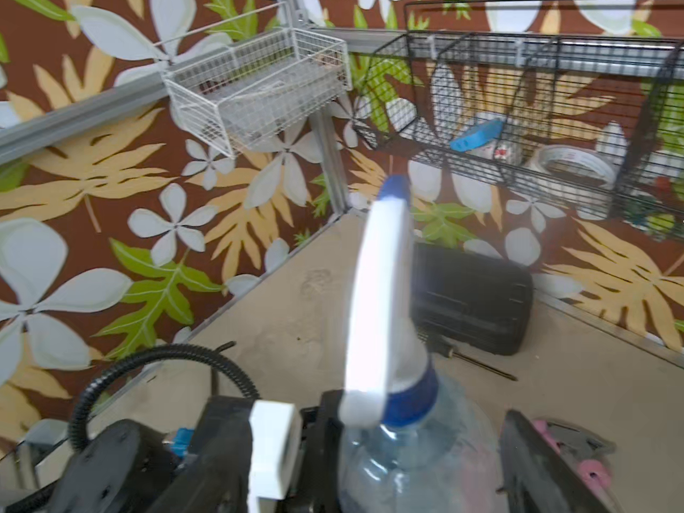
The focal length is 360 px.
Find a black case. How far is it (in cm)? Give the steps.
Position in the image: (470, 291)
Edges: (459, 341), (478, 255)
Apparent span = √((478 − 459)² + (341 − 255)²) = 88 px
Actual span ≈ 14.6 cm
Depth = focal length × actual span / apparent span = 360 × 14.6 / 88 = 59.7 cm
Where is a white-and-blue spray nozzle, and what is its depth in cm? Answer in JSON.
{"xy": [388, 357], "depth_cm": 11.7}
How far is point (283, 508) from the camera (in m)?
0.214
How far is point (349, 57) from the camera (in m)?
0.683
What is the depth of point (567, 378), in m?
0.528
